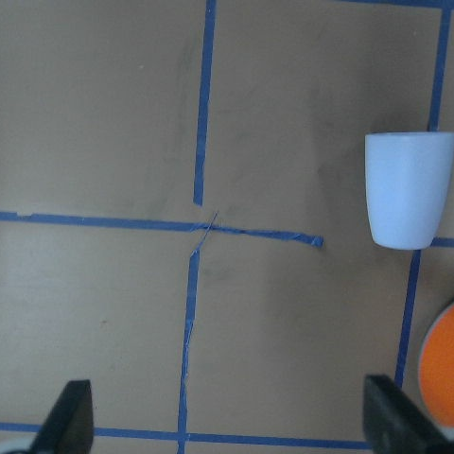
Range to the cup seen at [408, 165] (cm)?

39.1

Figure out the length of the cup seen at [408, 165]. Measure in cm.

10.7

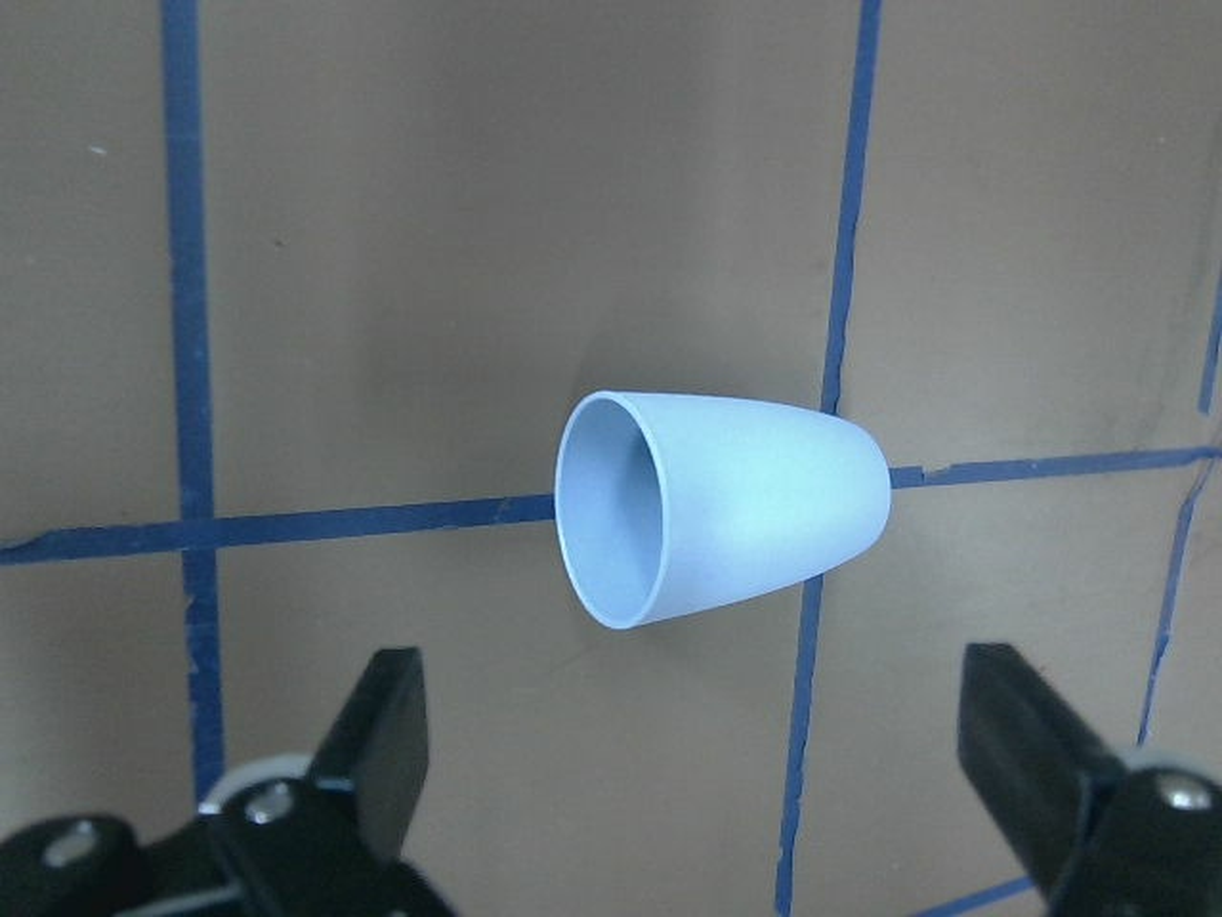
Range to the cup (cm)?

26.8

